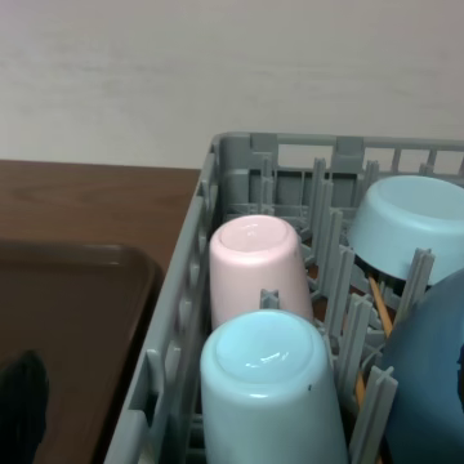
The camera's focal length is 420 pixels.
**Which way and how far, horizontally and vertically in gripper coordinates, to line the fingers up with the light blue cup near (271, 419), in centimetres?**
1.1 centimetres to the right, 6.5 centimetres down

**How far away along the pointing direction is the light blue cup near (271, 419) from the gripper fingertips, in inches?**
1.8 inches

